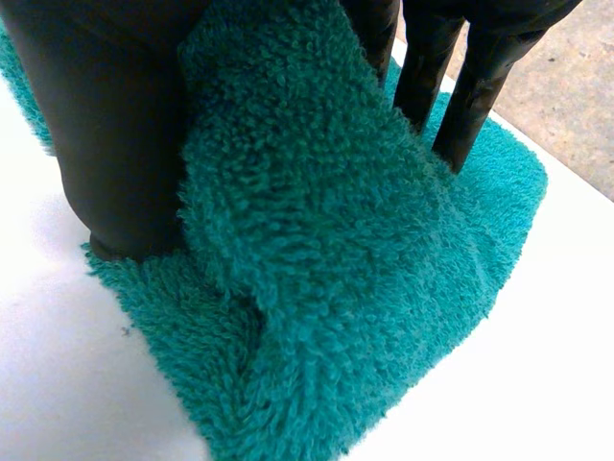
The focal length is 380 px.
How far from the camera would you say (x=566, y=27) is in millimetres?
534

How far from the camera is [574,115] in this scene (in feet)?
1.739

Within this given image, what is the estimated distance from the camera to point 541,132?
0.563m

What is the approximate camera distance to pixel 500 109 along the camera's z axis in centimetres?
60.6

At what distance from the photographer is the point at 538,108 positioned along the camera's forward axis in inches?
22.22

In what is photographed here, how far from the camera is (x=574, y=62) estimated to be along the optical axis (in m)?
0.528

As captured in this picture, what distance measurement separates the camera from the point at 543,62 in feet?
1.830

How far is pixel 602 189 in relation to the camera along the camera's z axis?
50.7 cm
